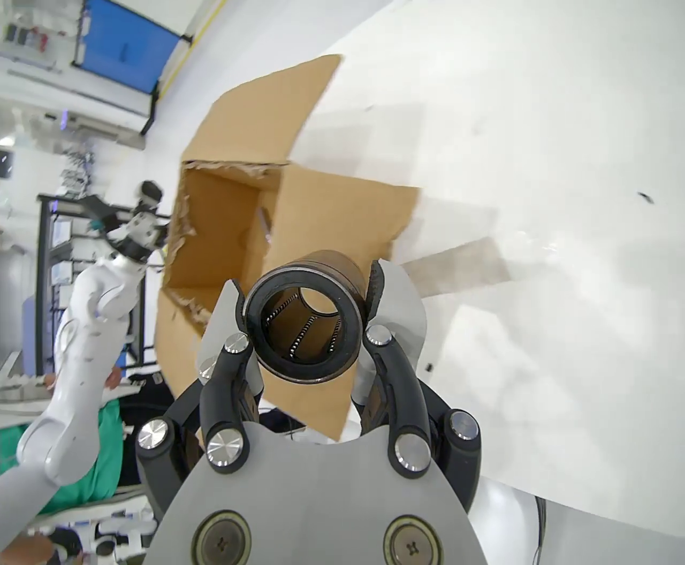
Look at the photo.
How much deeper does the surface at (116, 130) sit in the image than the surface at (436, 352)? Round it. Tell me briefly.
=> Around 343 centimeters deeper.
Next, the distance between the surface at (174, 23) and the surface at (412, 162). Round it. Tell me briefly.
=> About 401 centimeters, straight-line.
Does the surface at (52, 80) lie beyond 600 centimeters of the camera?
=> no
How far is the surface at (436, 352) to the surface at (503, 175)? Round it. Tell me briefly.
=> Estimated: 20 centimeters.
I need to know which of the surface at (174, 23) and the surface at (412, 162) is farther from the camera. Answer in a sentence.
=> The more distant is the surface at (174, 23).
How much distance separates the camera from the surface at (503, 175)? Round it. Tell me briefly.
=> Close to 25 centimeters.
